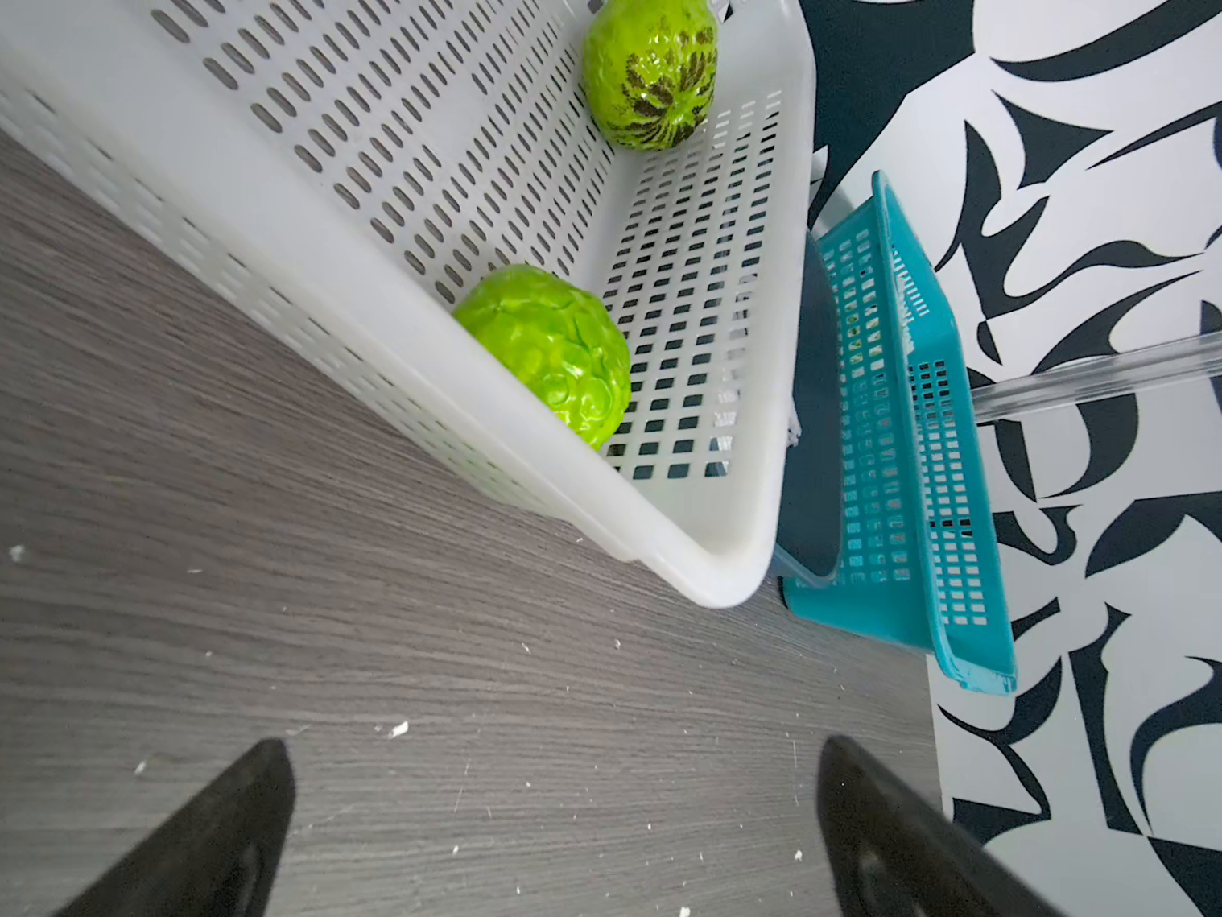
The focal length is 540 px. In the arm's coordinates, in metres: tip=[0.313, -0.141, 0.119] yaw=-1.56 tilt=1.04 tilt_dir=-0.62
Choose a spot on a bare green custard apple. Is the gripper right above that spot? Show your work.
Bare green custard apple: at (650, 45)
Going straight down, the gripper lands at: (305, 719)
Error right in the image ≈ 0.107 m
Error up in the image ≈ 0.291 m
Image right, in the arm's axes = (cos(yaw), sin(yaw)) = (cos(-1.56), sin(-1.56)) = (0.011, -1.000)
Image up, in the arm's axes = (-sin(yaw), cos(yaw)) = (1.000, 0.011)
Move = error right · image right + error up · image up = 0.107 · (0.011, -1.000) + 0.291 · (1.000, 0.011) = (0.292, -0.104) m
Goal = tip + move = (0.313, -0.141) + (0.292, -0.104) = (0.605, -0.245) m
Length of the move = √(0.292² + (-0.104)²) = 0.310 m
Lined up (within 0.02 m)? 0.310 ≥ 0.02, so no
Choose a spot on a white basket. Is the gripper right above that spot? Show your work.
White basket: at (344, 152)
Going straight down, the gripper lands at: (305, 719)
Error right in the image ≈ -0.013 m (measured in the arm's xy plane; from this camera angle, the point appears right of the landing spot)
Error up in the image ≈ 0.187 m
Image right, in the arm's axes = (cos(yaw), sin(yaw)) = (cos(-1.56), sin(-1.56)) = (0.011, -1.000)
Image up, in the arm's axes = (-sin(yaw), cos(yaw)) = (1.000, 0.011)
Move = error right · image right + error up · image up = -0.013 · (0.011, -1.000) + 0.187 · (1.000, 0.011) = (0.187, 0.015) m
Goal = tip + move = (0.313, -0.141) + (0.187, 0.015) = (0.500, -0.126) m
Length of the move = √(0.187² + 0.015²) = 0.188 m
Lined up (within 0.02 m)? 0.188 ≥ 0.02, so no
